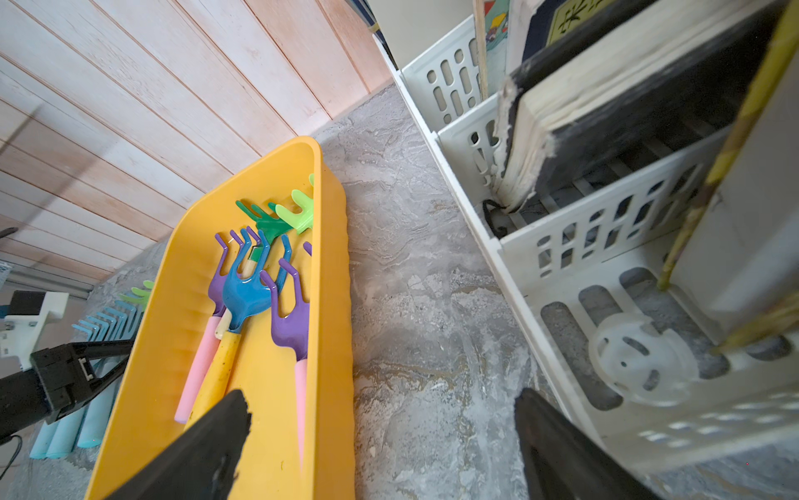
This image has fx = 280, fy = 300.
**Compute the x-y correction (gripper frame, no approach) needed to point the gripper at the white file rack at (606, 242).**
Shift 12.2 centimetres right and 2.0 centimetres up.

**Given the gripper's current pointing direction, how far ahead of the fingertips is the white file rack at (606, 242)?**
Looks like 7.9 centimetres.

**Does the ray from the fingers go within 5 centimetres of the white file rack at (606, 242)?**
No

